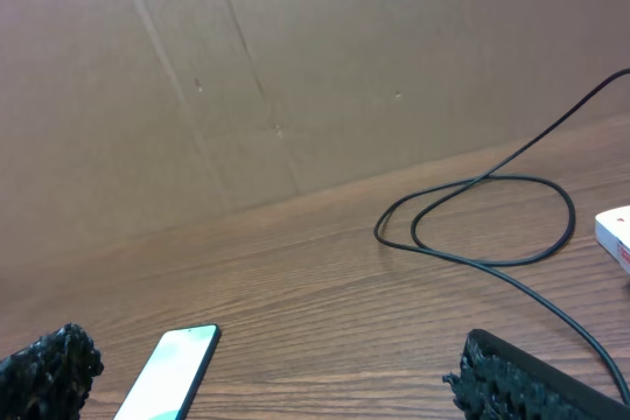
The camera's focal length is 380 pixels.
For the fingers to point straight at the phone, how much horizontal and vertical travel is needed, in cm? A rough figure will do. Leave out the unit. Positive means right and down.
Answer:
[-11, +23]
Is the white adapter within a radius of 50cm around the gripper fingertips? Yes or no?
Answer:
Yes
How far should I advance the hand so its fingertips are level with the phone, in cm? A rough figure will do. Leave out the unit.
Answer:
19
